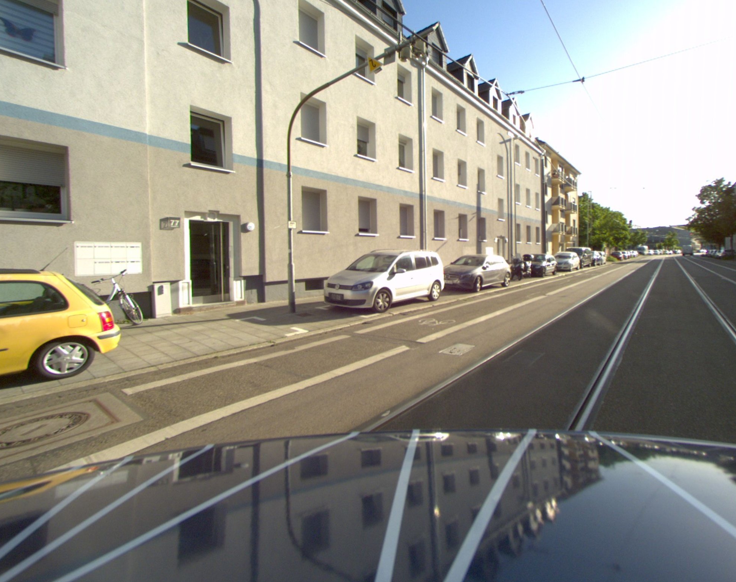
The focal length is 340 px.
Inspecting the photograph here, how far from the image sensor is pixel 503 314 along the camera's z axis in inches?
360

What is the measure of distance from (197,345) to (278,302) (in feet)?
13.7

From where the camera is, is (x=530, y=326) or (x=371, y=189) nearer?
(x=530, y=326)

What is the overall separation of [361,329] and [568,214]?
39544mm

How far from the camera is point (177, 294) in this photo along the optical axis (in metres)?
9.36

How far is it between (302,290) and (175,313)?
141 inches

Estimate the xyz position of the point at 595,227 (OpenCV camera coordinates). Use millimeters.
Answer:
(34826, -9460, 47154)

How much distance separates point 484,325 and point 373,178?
813 centimetres

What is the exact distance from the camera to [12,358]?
4755mm

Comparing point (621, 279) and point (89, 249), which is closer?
point (89, 249)

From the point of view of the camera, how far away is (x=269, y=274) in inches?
425

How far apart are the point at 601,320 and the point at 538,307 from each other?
2.42 metres

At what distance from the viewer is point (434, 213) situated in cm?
1596

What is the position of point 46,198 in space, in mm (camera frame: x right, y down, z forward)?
(-6380, -1920, 7839)

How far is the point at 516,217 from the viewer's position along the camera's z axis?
25.0 m

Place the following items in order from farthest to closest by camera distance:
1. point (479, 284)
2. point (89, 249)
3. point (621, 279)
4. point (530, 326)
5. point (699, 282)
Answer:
point (621, 279), point (699, 282), point (479, 284), point (89, 249), point (530, 326)

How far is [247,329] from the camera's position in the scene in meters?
8.29

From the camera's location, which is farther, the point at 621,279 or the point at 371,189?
the point at 621,279

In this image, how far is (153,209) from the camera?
8.67 m

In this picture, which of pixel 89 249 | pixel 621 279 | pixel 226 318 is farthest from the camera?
pixel 621 279

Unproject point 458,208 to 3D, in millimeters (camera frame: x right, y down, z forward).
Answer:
(5183, -4639, 18534)

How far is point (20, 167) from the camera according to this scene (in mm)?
7403

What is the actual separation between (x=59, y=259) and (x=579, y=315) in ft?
38.0
